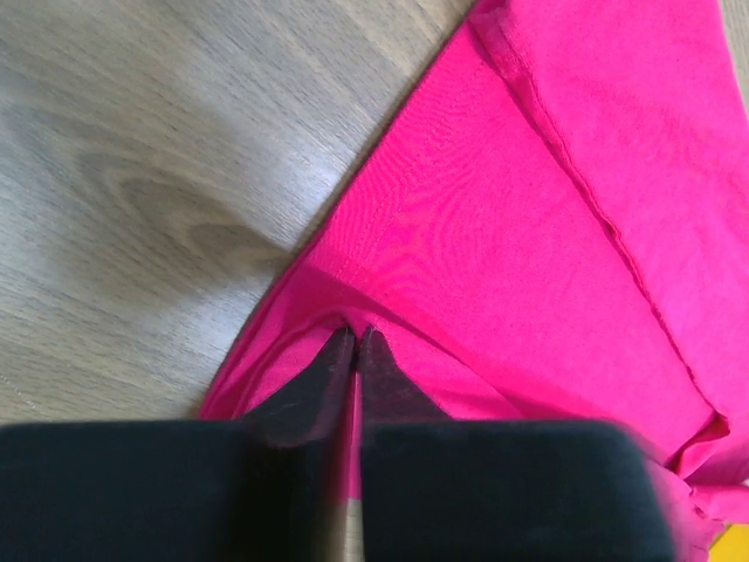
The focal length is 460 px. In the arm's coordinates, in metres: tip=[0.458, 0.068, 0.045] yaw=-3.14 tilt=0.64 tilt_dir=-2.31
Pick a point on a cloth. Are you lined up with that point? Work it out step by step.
Cloth: at (540, 234)
Spot straight below the gripper: (331, 305)
Error right in the image ~ 0.100 m
Error up in the image ~ 0.012 m
Image right, in the arm's axes = (cos(yaw), sin(yaw)) = (cos(-3.14), sin(-3.14)) = (-1.000, -0.002)
Image up, in the arm's axes = (-sin(yaw), cos(yaw)) = (0.002, -1.000)
Move = error right * image right + error up * image up = 0.100 * (-1.000, -0.002) + 0.012 * (0.002, -1.000) = (-0.100, -0.012) m
New position = tip + move = (0.458, 0.068) + (-0.100, -0.012) = (0.358, 0.056) m
Distance to move = sqrt((-0.100)**2 + (-0.012)**2) = 0.101 m
Lined up (within 0.02 m)? 0.101 >= 0.02, so no
